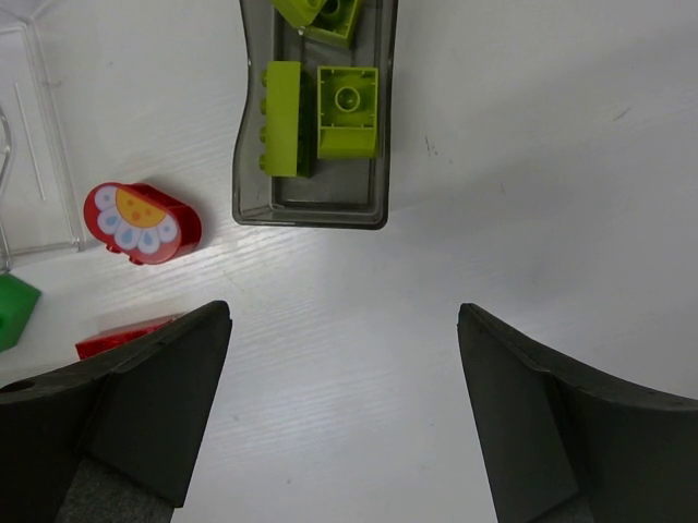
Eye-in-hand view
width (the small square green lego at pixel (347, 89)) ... 33 mm
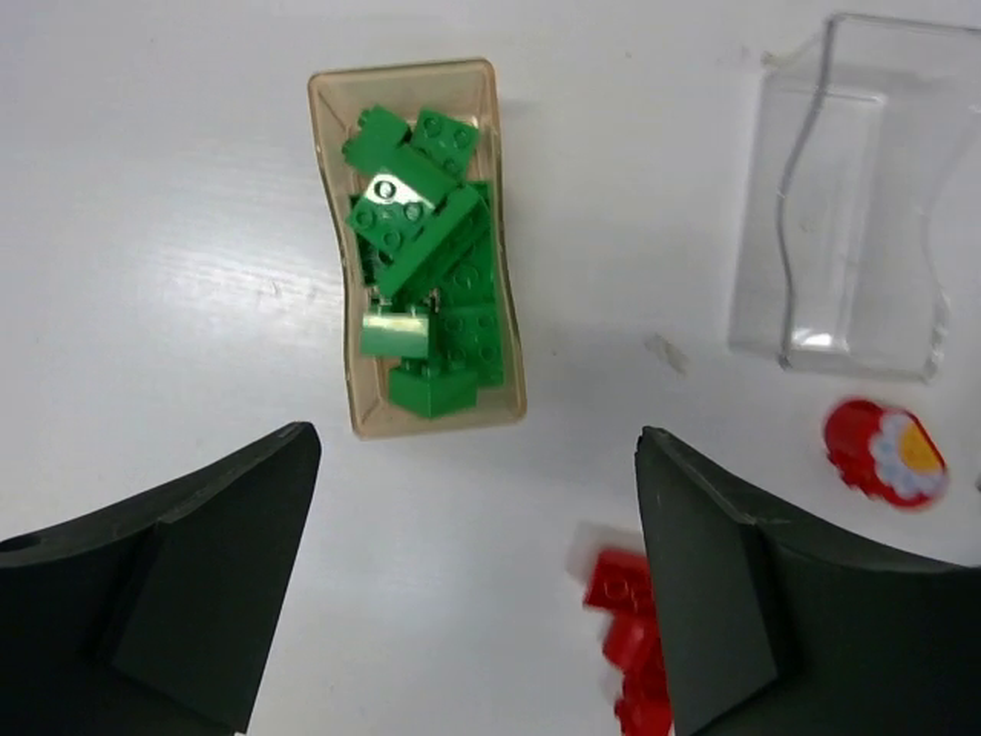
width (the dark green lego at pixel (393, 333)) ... 22 mm
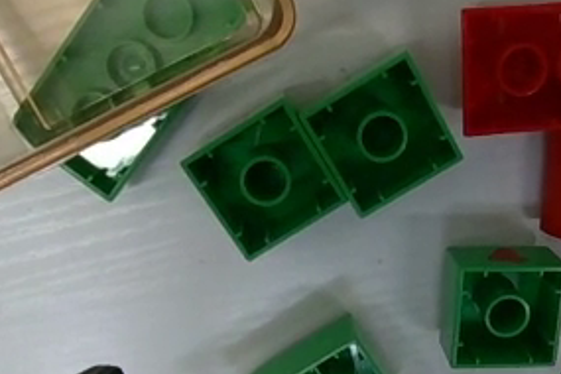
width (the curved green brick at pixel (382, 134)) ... 32 mm
